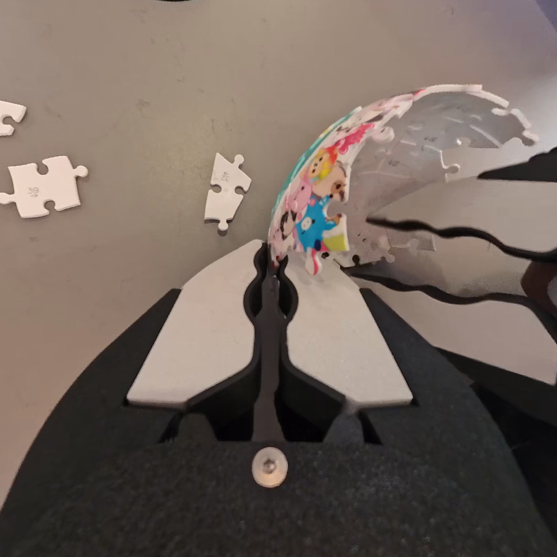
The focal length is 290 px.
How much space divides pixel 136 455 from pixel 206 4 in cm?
23.8

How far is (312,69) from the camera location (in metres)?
0.19

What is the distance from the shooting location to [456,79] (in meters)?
0.23

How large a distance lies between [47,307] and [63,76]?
0.12m

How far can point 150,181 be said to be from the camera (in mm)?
162

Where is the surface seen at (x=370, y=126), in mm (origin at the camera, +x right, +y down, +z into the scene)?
(27, -45, 85)

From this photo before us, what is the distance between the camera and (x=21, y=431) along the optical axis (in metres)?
0.14

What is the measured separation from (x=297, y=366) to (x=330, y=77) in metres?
0.21

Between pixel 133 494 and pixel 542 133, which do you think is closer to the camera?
pixel 133 494

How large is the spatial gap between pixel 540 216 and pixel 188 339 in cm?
13.2

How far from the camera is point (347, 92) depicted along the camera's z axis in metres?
0.20

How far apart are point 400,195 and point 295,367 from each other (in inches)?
5.88

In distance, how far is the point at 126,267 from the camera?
157mm

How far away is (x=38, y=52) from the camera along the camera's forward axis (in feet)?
0.49

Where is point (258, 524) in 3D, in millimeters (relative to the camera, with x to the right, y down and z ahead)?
(-3, 36, 45)

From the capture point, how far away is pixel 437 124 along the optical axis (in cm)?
13.4

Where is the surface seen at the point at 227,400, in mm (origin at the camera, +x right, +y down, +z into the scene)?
(-12, 28, 69)

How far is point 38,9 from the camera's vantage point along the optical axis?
149 millimetres

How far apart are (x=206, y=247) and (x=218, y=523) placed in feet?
0.46
